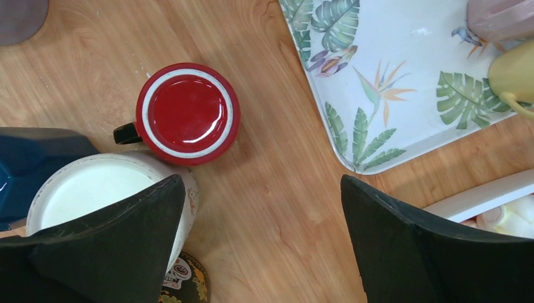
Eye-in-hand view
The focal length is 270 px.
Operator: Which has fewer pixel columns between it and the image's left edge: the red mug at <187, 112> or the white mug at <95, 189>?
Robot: The white mug
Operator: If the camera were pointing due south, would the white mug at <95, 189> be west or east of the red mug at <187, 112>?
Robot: East
